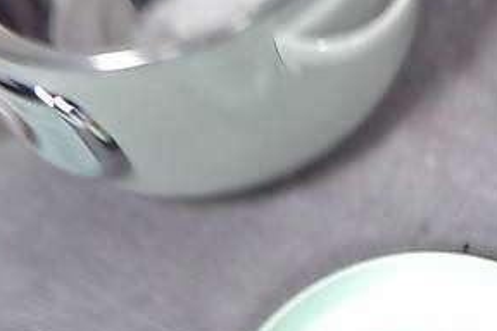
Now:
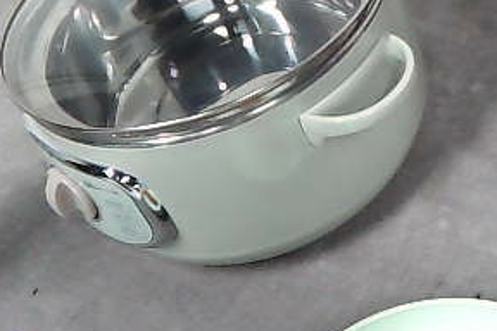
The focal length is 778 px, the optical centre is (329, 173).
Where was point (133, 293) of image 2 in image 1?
[80, 221]
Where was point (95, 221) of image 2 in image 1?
[33, 147]
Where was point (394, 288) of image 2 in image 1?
[373, 232]
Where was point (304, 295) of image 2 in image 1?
[273, 234]
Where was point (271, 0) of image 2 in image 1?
out of view
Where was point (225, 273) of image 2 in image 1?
[184, 203]
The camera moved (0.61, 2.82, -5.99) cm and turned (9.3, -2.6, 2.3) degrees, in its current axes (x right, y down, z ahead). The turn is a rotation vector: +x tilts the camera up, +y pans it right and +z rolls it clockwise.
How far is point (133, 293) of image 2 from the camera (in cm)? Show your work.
In image 1: (80, 221)
Lens distortion: small
Without the rotation = (80, 221) rotated by (-9.3, 2.6, -2.3) degrees = (118, 358)
Parallax in y = 358 - 293 = 65 px
Pixels from centre = 358 - 173 = 185 px
Depth = (focal length * move down - pixels from centre * move ahead) / parallax = (778 * 2.82 - 185 * (-5.99)) / 65 = (2193.96 - (-1108.15)) / 65 = 3302.11 / 65 = 50.8 cm
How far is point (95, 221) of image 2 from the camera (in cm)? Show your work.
In image 1: (33, 147)
Lens distortion: small
Without the rotation = (33, 147) rotated by (-9.3, 2.6, -2.3) degrees = (72, 284)
Parallax in y = 284 - 221 = 63 px
Pixels from centre = 284 - 173 = 111 px
Depth = (focal length * move down - pixels from centre * move ahead) / parallax = (778 * 2.82 - 111 * (-5.99)) / 63 = (2193.96 - (-664.89)) / 63 = 2858.85 / 63 = 45.4 cm
